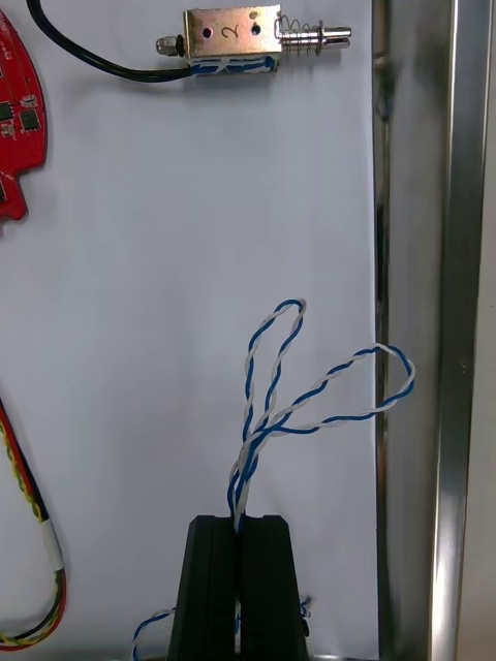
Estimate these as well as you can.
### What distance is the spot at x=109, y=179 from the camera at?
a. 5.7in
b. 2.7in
a

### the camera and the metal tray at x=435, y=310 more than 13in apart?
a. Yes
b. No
b

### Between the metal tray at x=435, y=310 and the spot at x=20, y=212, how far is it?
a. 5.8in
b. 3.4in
a

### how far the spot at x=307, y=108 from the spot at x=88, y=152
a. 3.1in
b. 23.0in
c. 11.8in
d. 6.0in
a

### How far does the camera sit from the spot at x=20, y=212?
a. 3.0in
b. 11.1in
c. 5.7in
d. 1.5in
c

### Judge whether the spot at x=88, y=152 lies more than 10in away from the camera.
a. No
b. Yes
a

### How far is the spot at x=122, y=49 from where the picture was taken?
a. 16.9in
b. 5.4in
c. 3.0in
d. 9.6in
b

